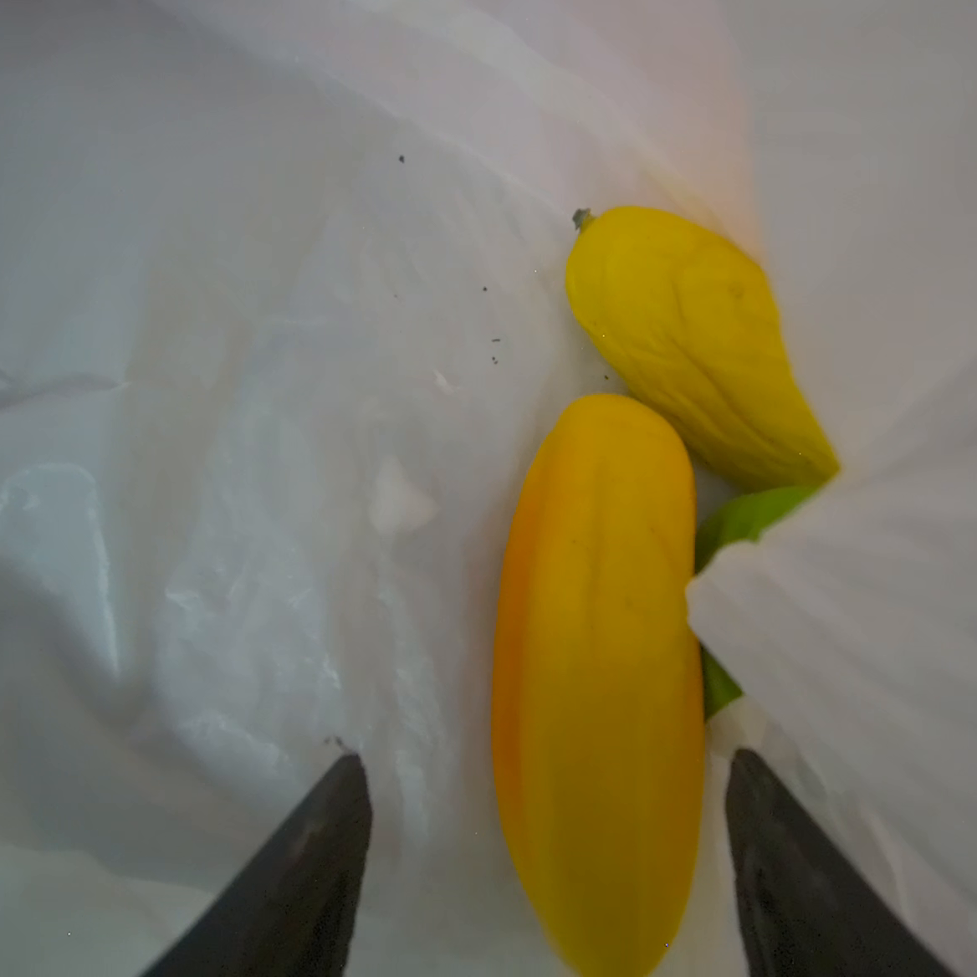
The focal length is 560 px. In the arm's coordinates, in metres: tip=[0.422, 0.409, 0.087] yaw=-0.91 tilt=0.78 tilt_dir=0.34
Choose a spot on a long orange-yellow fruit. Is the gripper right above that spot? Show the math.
Long orange-yellow fruit: at (596, 652)
Going straight down, the gripper lands at: (465, 721)
Gap right in the image ≈ 0.023 m
Gap up in the image ≈ 0.019 m
Image right, in the arm's axes = (cos(yaw), sin(yaw)) = (cos(-0.91), sin(-0.91)) = (0.614, -0.790)
Image up, in the arm's axes = (-sin(yaw), cos(yaw)) = (0.790, 0.614)
Move = gap right × image right + gap up × image up = 0.023 × (0.614, -0.790) + 0.019 × (0.790, 0.614) = (0.029, -0.007) m
New position = tip + move = (0.422, 0.409) + (0.029, -0.007) = (0.451, 0.402) m
Length of the move = √(0.029² + (-0.007)²) = 0.030 m
Lined up (within 0.02 m)? 0.030 ≥ 0.02, so no
